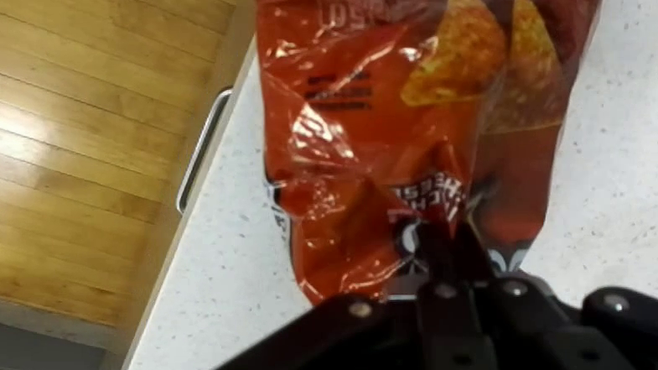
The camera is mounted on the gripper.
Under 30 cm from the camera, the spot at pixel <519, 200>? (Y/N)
Y
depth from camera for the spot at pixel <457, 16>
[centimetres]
14.3 cm
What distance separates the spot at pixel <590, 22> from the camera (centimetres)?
15.3 cm
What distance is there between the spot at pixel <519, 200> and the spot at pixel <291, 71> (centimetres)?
7.1 cm
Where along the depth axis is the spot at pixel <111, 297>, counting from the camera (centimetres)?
140.1 cm
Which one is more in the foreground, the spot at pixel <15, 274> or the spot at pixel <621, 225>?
the spot at pixel <621, 225>
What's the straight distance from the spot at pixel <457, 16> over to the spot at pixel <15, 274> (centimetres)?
141.7 cm
